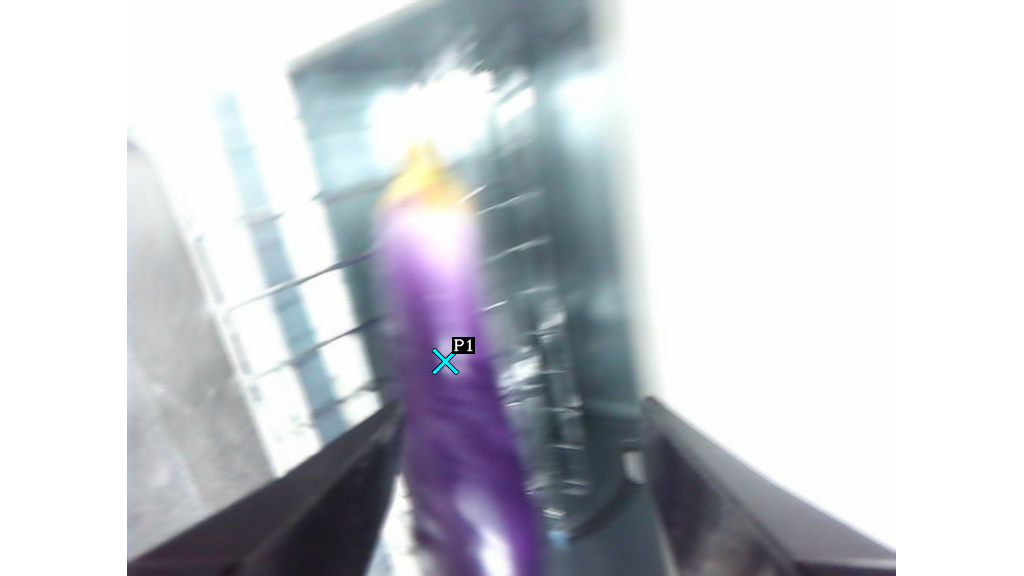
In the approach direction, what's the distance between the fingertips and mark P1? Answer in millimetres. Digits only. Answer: 52
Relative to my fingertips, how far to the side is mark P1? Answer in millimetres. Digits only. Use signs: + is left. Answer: +25
